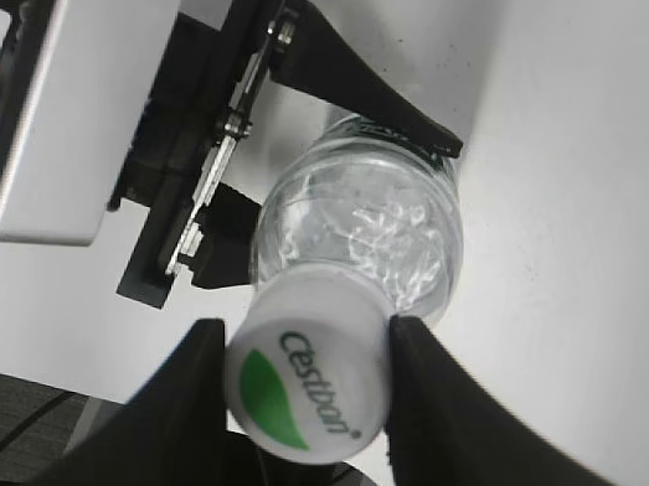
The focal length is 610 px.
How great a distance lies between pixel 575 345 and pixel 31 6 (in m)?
0.255

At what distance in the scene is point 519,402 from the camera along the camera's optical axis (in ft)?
0.983

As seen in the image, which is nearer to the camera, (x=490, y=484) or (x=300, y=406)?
(x=490, y=484)

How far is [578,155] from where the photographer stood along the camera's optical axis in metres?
0.251

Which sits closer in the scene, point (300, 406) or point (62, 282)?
point (300, 406)

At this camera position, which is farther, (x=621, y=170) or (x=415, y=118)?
(x=621, y=170)

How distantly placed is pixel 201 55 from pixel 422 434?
132 millimetres

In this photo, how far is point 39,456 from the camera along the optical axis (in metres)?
1.404

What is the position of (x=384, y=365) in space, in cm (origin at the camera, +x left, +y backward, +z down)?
(-1.0, -10.6, 2.1)

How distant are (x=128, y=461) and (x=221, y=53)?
0.138 metres

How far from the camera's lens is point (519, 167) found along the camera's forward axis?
0.844 ft

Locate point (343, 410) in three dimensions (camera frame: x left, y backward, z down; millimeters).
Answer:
(-3, -103, 28)

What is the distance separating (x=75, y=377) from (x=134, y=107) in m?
0.269

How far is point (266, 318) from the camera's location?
0.345ft

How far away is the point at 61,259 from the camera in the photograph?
321 millimetres

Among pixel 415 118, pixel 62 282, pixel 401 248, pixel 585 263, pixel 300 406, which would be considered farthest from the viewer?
pixel 62 282

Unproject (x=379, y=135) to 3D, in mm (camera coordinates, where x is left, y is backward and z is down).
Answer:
(-17, -189, -33)

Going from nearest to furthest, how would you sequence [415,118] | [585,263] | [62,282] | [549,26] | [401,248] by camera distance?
[401,248] → [415,118] → [549,26] → [585,263] → [62,282]

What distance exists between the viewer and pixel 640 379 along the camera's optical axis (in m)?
0.283

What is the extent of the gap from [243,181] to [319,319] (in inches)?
7.44

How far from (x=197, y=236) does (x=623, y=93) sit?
0.172 meters

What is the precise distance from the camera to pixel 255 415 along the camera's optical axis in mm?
106

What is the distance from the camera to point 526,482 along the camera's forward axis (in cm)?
6.8
